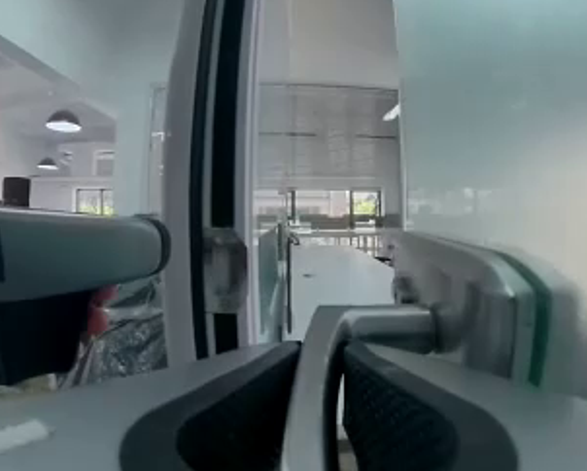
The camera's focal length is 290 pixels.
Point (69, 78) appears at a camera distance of 2.33 meters.
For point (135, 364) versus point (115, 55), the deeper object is point (115, 55).
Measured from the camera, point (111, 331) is 0.96 meters away.
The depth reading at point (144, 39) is 2.83 meters.
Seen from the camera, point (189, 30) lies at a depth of 0.22 meters.
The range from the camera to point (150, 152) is 3.03 meters.
